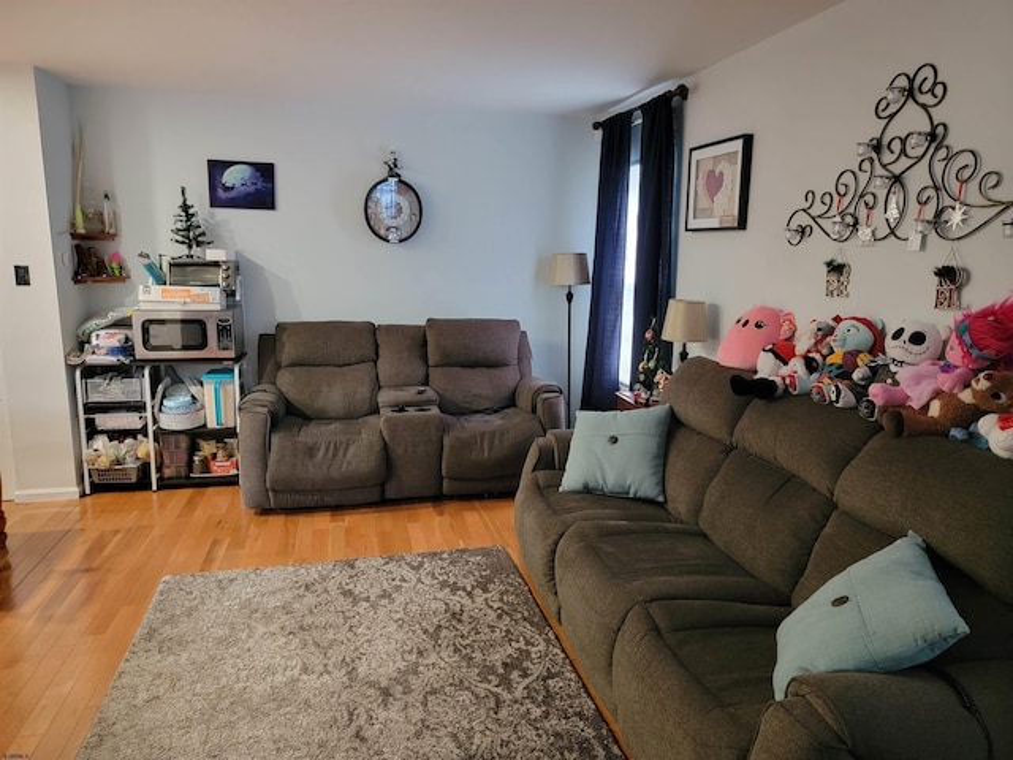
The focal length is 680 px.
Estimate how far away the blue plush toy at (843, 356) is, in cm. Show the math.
Edge pixels: (864, 317), (835, 407)
Physical size ~ 34.0 cm
Apparent size = sqrt((864 - 835)**2 + (407 - 317)**2) = 95 px
Distance from the camera = focal length * physical size / apparent size = 680 * 34.0 / 95 = 243.4 cm
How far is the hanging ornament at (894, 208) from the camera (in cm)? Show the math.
Edge pixels: (896, 184), (892, 227)
Physical size ~ 15.2 cm
Apparent size = sqrt((896 - 892)**2 + (227 - 184)**2) = 43 px
Distance from the camera = focal length * physical size / apparent size = 680 * 15.2 / 43 = 240.4 cm
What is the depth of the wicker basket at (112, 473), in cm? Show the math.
Edge pixels: (90, 476), (141, 473)
Physical size ~ 30.4 cm
Apparent size = sqrt((141 - 90)**2 + (476 - 473)**2) = 51 px
Distance from the camera = focal length * physical size / apparent size = 680 * 30.4 / 51 = 405.3 cm
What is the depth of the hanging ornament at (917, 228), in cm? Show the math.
Edge pixels: (922, 205), (910, 251)
Physical size ~ 16.1 cm
Apparent size = sqrt((922 - 910)**2 + (251 - 205)**2) = 48 px
Distance from the camera = focal length * physical size / apparent size = 680 * 16.1 / 48 = 228.1 cm
